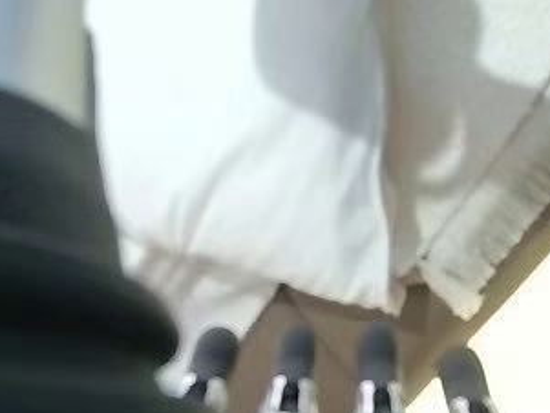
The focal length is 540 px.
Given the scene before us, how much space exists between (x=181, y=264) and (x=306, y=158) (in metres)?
0.23

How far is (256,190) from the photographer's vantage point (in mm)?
439

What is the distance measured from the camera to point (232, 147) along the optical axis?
448 millimetres

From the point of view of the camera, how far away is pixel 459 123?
451mm

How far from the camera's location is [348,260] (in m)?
0.43

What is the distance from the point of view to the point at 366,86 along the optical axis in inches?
16.91

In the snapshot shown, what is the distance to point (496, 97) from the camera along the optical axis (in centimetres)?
44.6

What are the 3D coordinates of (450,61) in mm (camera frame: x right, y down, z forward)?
(140, -114, 455)

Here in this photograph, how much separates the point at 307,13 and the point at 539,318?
444mm

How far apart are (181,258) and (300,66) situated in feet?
0.84

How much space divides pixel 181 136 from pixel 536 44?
290 millimetres

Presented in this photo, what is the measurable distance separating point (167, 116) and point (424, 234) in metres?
0.24

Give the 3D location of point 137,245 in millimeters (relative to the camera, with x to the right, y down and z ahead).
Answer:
(-149, 44, 595)

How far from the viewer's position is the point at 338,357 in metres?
0.55

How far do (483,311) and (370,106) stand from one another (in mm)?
220

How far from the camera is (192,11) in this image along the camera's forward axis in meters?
0.49

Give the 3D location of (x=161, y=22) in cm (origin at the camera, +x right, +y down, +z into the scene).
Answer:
(-9.7, -15.4, 50.5)

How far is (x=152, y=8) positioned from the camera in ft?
1.69
